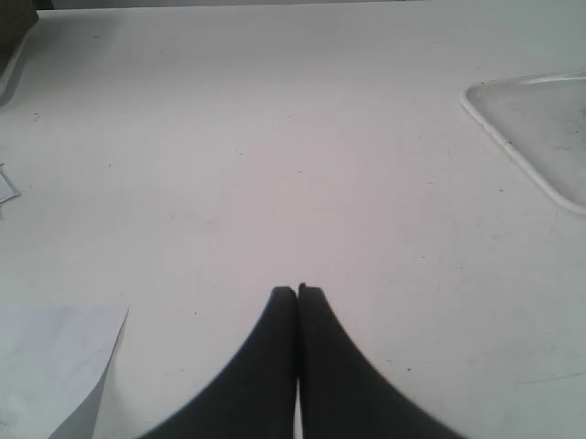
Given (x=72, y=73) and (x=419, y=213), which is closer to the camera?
(x=419, y=213)

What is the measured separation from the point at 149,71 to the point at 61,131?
0.127 metres

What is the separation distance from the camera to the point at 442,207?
33.3 cm

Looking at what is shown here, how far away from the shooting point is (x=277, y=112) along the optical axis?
1.422ft

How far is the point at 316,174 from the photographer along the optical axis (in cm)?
36.3

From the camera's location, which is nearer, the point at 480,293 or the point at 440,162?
the point at 480,293

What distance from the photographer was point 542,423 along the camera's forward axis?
218 mm

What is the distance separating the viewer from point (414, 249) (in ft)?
0.989

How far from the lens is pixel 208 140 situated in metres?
0.399

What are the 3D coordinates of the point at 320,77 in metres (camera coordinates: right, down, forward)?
(0.032, -0.131, 0.485)

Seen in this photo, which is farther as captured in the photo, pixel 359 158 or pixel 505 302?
pixel 359 158

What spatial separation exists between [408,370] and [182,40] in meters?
0.465

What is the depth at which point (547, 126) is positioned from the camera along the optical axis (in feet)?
1.344

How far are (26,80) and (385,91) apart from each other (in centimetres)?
37.8

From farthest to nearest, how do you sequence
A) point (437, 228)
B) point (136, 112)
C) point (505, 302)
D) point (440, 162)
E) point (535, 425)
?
point (136, 112) → point (440, 162) → point (437, 228) → point (505, 302) → point (535, 425)

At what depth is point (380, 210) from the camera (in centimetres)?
33.0

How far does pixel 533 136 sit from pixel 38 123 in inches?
17.55

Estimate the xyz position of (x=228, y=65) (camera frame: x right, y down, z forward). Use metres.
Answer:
(-0.070, -0.150, 0.506)

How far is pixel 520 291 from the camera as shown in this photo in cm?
27.6

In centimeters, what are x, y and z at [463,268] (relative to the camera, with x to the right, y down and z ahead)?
(11.0, 4.4, 28.9)

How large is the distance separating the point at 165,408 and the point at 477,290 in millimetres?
189

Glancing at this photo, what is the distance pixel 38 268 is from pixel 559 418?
1.007 ft

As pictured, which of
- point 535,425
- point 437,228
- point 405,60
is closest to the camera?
point 535,425
